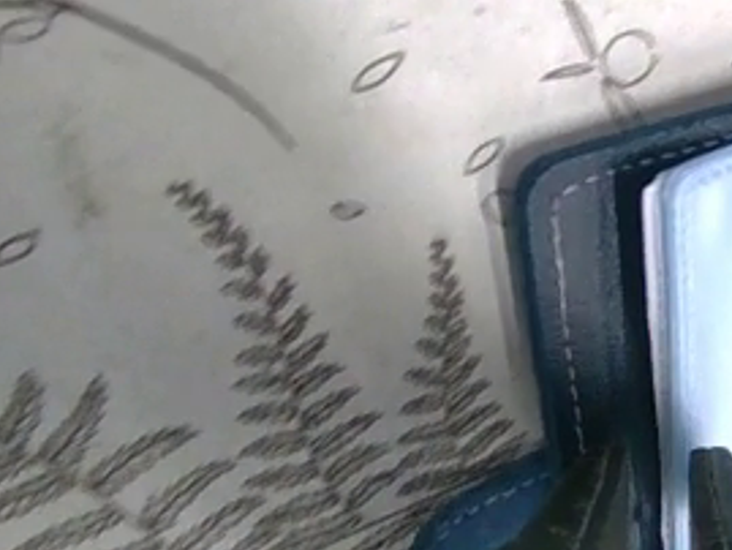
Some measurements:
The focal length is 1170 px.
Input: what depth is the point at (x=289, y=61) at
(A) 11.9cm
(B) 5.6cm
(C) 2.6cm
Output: A
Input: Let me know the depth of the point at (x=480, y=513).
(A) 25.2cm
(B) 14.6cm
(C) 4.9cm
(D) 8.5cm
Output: B
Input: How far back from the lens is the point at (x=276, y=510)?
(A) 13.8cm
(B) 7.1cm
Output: A
